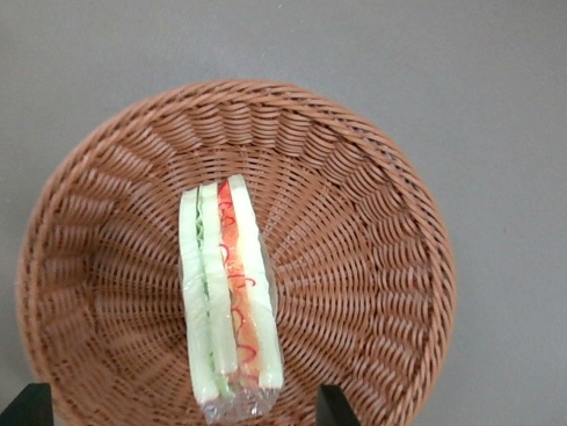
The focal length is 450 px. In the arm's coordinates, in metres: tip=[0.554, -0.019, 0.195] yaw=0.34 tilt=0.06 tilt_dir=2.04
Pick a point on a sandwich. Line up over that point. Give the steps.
Sandwich: at (230, 300)
Going straight down, the gripper lands at: (199, 328)
Gap right in the picture ≈ 0.018 m
Gap up in the picture ≈ 0.014 m
Picture right, in the arm's axes = (cos(yaw), sin(yaw)) = (cos(0.34), sin(0.34)) = (0.943, 0.333)
Picture up, in the arm's axes = (-sin(yaw), cos(yaw)) = (-0.333, 0.943)
Move = gap right × picture right + gap up × picture up = 0.018 × (0.943, 0.333) + 0.014 × (-0.333, 0.943) = (0.012, 0.019) m
Goal = tip + move = (0.554, -0.019) + (0.012, 0.019) = (0.566, 0.000) m
Distance to move = √(0.012² + 0.019²) = 0.022 m
Lined up before moving (within 0.02 m)? 0.022 ≥ 0.02, so no
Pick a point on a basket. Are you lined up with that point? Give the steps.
Basket: at (357, 230)
Going straight down, the gripper lands at: (199, 328)
Gap right in the picture ≈ 0.113 m
Gap up in the picture ≈ 0.045 m
Picture right, in the arm's axes = (cos(yaw), sin(yaw)) = (cos(0.34), sin(0.34)) = (0.943, 0.333)
Picture up, in the arm's axes = (-sin(yaw), cos(yaw)) = (-0.333, 0.943)
Move = gap right × picture right + gap up × picture up = 0.113 × (0.943, 0.333) + 0.045 × (-0.333, 0.943) = (0.092, 0.080) m
Goal = tip + move = (0.554, -0.019) + (0.092, 0.080) = (0.646, 0.061) m
Distance to move = √(0.092² + 0.080²) = 0.122 m
Lined up (within 0.02 m)? 0.122 ≥ 0.02, so no
